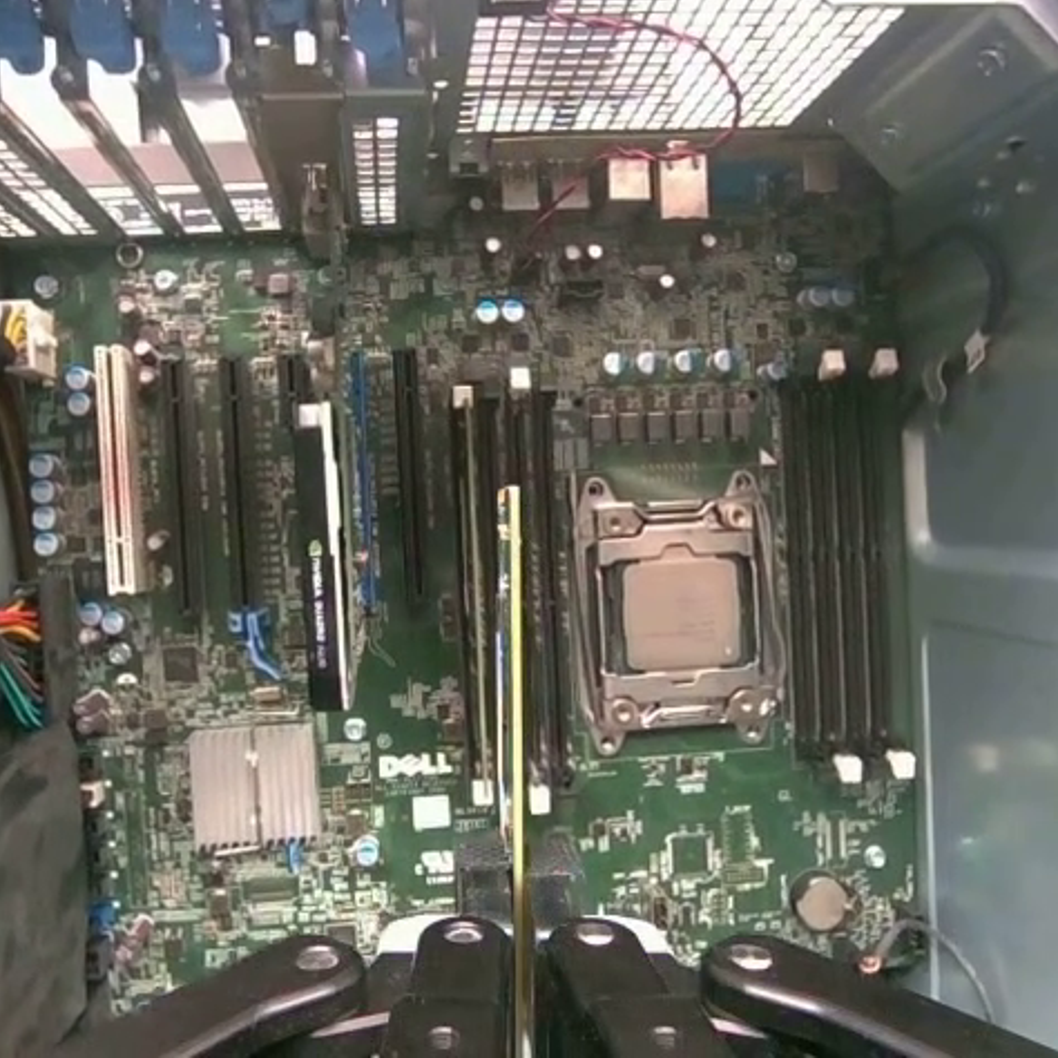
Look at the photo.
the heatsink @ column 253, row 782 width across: 1.7 inches
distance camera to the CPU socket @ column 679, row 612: 12.7 inches
